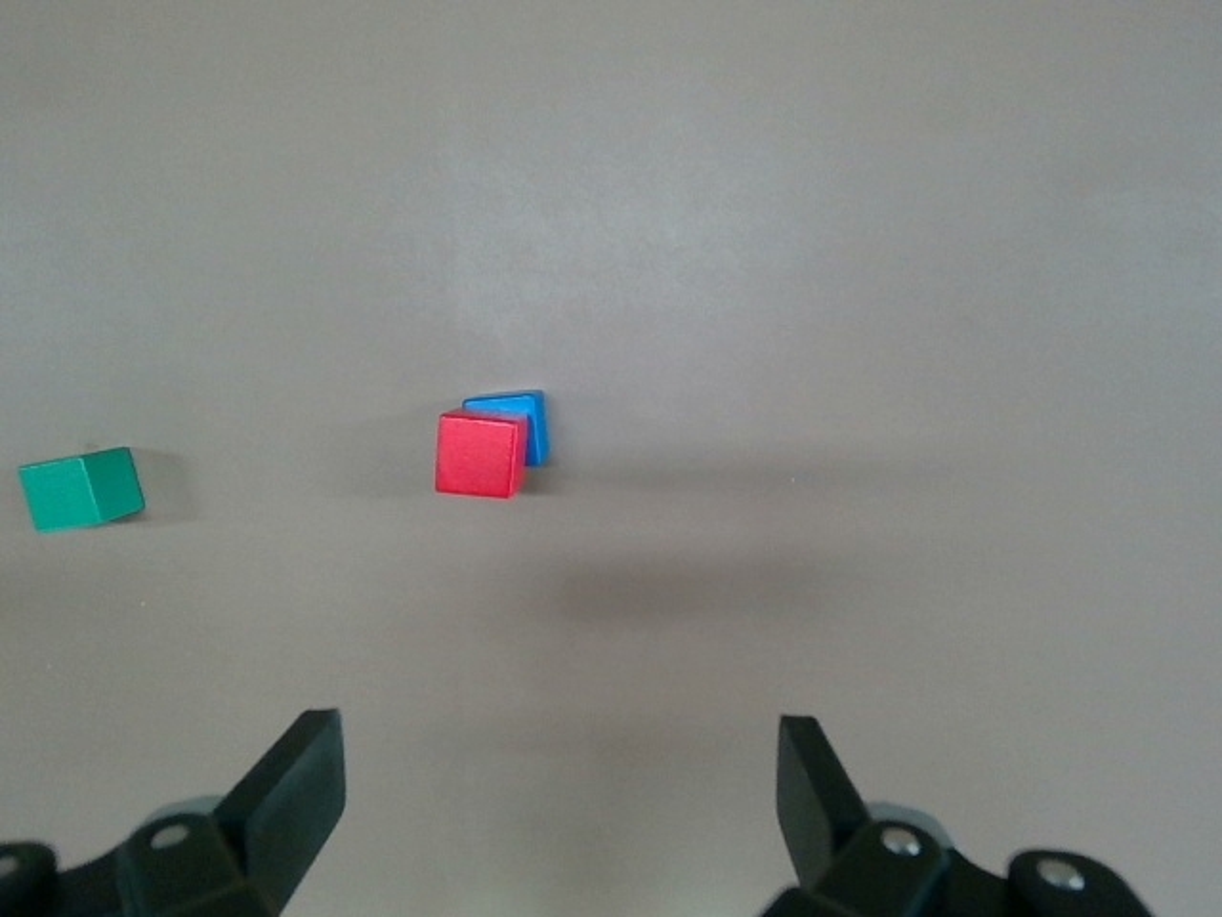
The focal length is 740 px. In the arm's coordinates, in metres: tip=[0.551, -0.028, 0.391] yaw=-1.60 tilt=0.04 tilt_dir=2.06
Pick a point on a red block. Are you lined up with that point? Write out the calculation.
Red block: at (480, 457)
Where the gripper would land: (615, 469)
Gap right in the image ≈ -0.081 m
Gap up in the image ≈ 0.023 m
Image right, in the arm's axes = (cos(yaw), sin(yaw)) = (cos(-1.60), sin(-1.60)) = (-0.029, -1.000)
Image up, in the arm's axes = (-sin(yaw), cos(yaw)) = (1.000, -0.029)
Move = gap right * image right + gap up * image up = -0.081 * (-0.029, -1.000) + 0.023 * (1.000, -0.029) = (0.025, 0.080) m
Goal = tip + move = (0.551, -0.028) + (0.025, 0.080) = (0.576, 0.052) m
Distance to move = sqrt(0.025^2 + 0.080^2) = 0.084 m
Lined up (within 0.02 m)? 0.084 >= 0.02, so no
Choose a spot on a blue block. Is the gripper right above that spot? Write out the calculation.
Blue block: at (520, 404)
Where the gripper would land: (615, 469)
Gap right in the image ≈ -0.064 m
Gap up in the image ≈ 0.052 m
Image right, in the arm's axes = (cos(yaw), sin(yaw)) = (cos(-1.60), sin(-1.60)) = (-0.029, -1.000)
Image up, in the arm's axes = (-sin(yaw), cos(yaw)) = (1.000, -0.029)
Move = gap right * image right + gap up * image up = -0.064 * (-0.029, -1.000) + 0.052 * (1.000, -0.029) = (0.054, 0.062) m
Goal = tip + move = (0.551, -0.028) + (0.054, 0.062) = (0.605, 0.034) m
Distance to move = sqrt(0.054^2 + 0.062^2) = 0.082 m
Lined up (within 0.02 m)? 0.082 >= 0.02, so no
